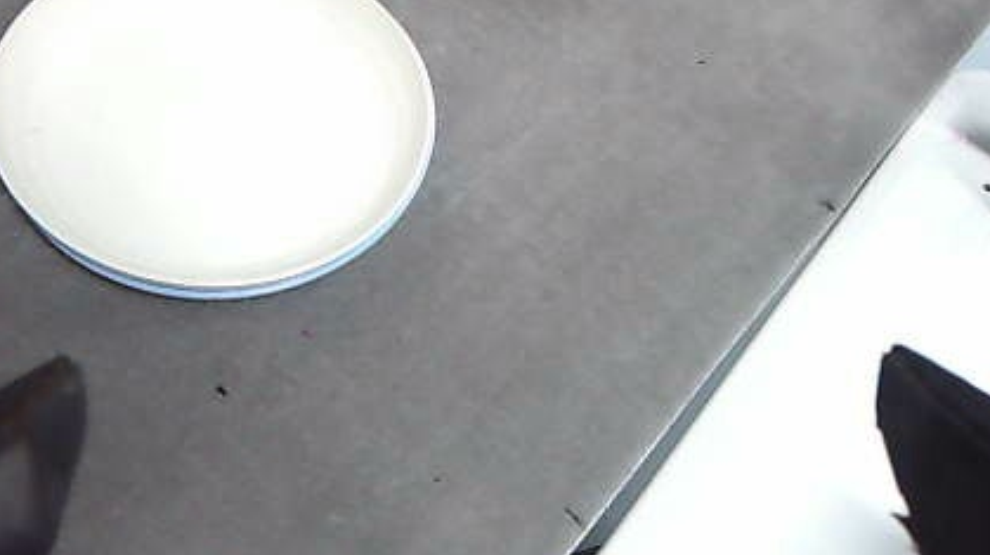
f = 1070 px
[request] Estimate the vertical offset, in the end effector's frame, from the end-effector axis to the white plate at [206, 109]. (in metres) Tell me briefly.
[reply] It's 0.108 m down in the gripper's frame.
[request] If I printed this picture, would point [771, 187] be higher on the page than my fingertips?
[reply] Yes.
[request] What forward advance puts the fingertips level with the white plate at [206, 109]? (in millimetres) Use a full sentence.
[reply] Depth-wise, along the approach, the white plate at [206, 109] lies in front of the fingers by 393 mm.
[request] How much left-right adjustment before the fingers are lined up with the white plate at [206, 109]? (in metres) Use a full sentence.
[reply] The lateral offset of the white plate at [206, 109] from the gripper fingertips is 0.139 m to the left.
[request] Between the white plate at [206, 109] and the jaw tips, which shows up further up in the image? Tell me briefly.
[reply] In the image, the white plate at [206, 109] appears further up.
